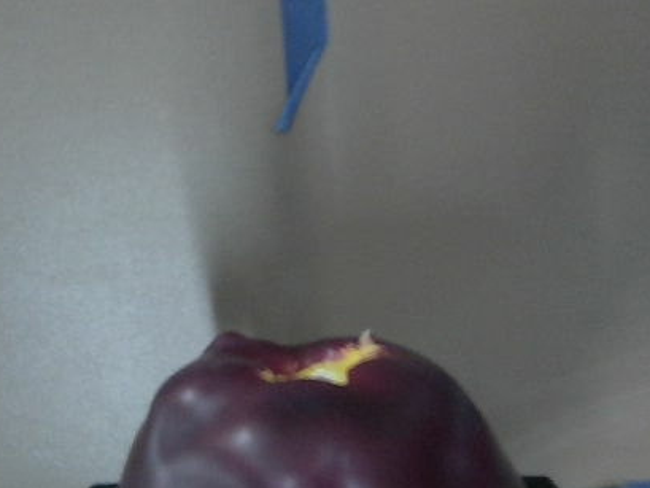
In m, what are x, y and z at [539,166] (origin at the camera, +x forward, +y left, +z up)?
(0.168, -0.047, 0.017)

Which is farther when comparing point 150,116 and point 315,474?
point 150,116

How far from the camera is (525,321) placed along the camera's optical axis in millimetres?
178

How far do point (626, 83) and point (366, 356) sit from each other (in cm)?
8.0

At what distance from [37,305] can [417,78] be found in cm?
10.6

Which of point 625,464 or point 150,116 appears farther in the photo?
point 625,464

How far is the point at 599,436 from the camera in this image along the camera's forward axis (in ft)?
0.61

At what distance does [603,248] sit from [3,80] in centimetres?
14.2

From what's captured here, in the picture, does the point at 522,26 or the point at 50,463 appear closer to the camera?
the point at 522,26

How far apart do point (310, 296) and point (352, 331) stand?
0.043ft

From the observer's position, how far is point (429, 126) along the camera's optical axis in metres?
0.17

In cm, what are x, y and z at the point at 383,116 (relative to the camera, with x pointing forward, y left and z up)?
(16.5, -1.3, 2.8)

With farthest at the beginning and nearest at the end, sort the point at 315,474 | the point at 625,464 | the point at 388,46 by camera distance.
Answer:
the point at 625,464, the point at 388,46, the point at 315,474

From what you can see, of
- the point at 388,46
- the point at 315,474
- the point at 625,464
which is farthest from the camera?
the point at 625,464

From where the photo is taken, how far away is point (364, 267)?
0.572ft

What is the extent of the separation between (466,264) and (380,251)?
2.0 cm

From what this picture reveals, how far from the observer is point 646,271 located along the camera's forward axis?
0.17 meters

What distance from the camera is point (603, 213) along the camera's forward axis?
0.17m

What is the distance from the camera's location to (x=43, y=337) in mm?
180

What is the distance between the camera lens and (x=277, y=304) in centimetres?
17.7

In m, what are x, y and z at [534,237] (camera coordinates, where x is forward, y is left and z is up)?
(0.172, -0.047, 0.001)

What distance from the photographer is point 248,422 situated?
14.6 centimetres

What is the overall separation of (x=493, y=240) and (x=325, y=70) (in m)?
0.05
